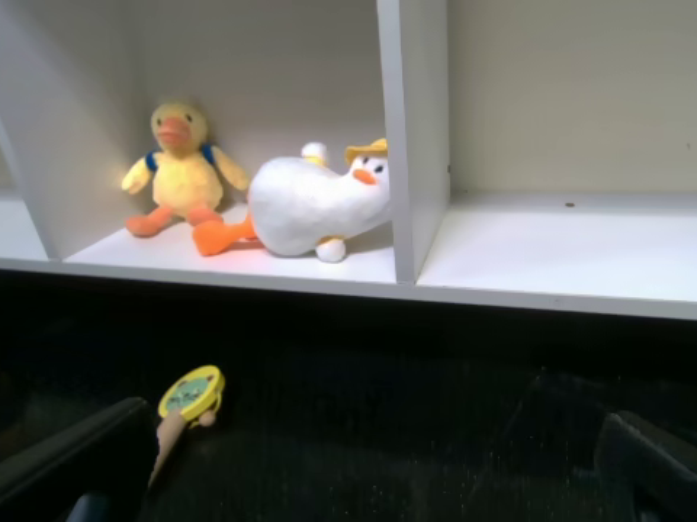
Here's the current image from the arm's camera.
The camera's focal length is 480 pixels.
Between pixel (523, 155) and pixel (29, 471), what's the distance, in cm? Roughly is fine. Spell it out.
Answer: Forty-five centimetres
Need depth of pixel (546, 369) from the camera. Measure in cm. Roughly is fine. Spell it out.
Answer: Thirty-five centimetres
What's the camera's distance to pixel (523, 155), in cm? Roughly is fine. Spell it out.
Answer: Forty-five centimetres
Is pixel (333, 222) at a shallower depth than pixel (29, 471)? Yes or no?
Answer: No
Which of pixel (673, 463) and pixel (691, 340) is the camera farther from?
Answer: Pixel (691, 340)
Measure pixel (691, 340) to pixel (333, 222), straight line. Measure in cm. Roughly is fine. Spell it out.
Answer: Thirty centimetres
